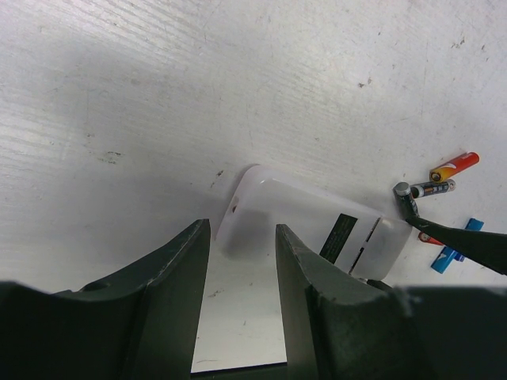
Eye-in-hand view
Where is the small dark label at (333, 245) left-right relative to the gripper fingers, and how far? Measure in m.
right: 0.056
In the approach direction, what's the distance between the fingertips and the small dark label at (333, 245)? Measure in m. Digits only.
0.018
